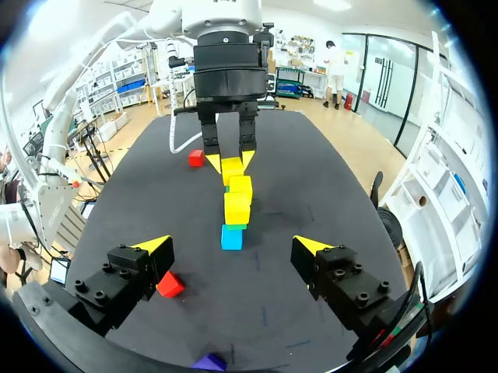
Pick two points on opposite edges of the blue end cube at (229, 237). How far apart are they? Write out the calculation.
Real size ~ 3.2 cm
Edge pixels: (221, 237), (243, 237)
Apparent size = 243 - 221 = 22 px
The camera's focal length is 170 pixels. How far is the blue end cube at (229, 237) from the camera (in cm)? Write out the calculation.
Depth = focal length * real size / apparent size = 170 * 3.2 / 22 = 24.7 cm
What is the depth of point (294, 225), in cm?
27.3
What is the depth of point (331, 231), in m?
0.258
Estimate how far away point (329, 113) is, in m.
2.869
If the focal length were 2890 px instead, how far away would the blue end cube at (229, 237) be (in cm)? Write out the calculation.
Depth = focal length * real size / apparent size = 2890 * 3.2 / 22 = 420.4 cm
